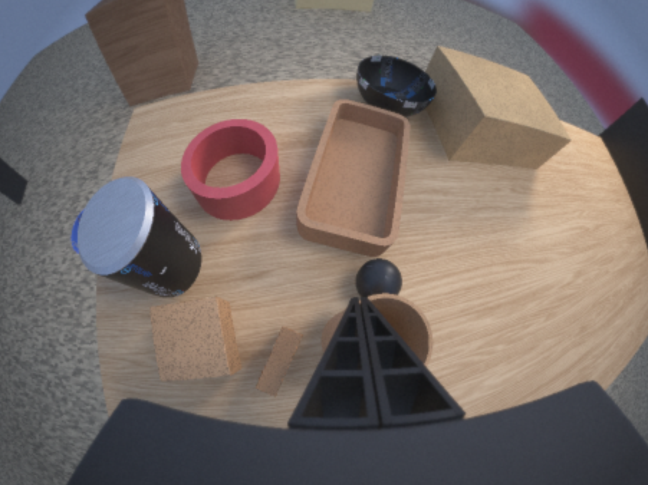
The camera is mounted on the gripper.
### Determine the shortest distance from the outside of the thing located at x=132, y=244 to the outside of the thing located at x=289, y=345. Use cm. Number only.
9.7

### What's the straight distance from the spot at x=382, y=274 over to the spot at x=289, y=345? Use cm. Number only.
9.8

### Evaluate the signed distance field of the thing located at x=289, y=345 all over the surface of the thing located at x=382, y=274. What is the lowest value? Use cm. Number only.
6.1

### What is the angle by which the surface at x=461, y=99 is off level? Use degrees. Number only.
90

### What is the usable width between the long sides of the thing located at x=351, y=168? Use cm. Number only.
8.1

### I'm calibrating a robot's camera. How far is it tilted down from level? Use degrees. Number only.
70

